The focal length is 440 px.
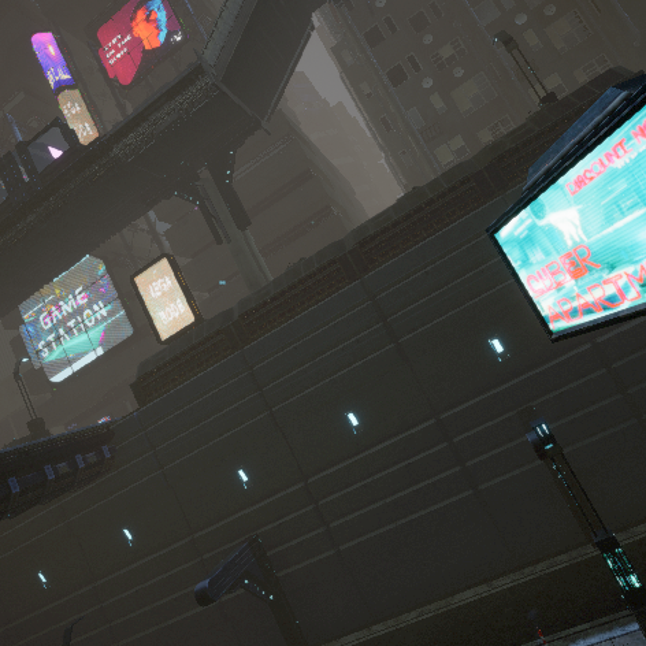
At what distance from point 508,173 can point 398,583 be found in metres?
16.0

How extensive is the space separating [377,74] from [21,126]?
31910 millimetres

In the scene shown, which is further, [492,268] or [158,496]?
[158,496]

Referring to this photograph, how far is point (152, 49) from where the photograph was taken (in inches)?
1225

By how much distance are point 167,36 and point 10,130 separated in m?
18.6

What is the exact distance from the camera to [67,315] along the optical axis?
35.7m

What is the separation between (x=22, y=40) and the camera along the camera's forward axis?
3795 cm

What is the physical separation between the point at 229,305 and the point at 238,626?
18738 mm

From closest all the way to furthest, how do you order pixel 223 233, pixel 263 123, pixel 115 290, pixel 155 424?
1. pixel 155 424
2. pixel 223 233
3. pixel 263 123
4. pixel 115 290

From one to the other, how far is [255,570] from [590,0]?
33.5 meters

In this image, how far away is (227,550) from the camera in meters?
19.0

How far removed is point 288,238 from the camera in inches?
1225

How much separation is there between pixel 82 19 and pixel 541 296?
47938 mm

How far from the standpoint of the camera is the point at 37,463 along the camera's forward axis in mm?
17547

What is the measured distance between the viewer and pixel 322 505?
17.6 meters

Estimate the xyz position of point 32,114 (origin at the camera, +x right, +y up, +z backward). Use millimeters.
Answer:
(-24513, 17782, -38874)

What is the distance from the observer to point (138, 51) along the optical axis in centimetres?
3151

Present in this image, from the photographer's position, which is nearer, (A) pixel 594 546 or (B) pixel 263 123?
(A) pixel 594 546

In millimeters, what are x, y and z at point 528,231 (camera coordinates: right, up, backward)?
(2180, 960, -4435)

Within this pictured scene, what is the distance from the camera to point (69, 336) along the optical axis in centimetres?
3564

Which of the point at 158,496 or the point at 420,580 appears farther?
the point at 158,496

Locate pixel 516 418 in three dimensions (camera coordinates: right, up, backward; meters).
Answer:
(6.88, -3.35, -15.05)

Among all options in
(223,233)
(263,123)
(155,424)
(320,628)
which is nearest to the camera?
(320,628)
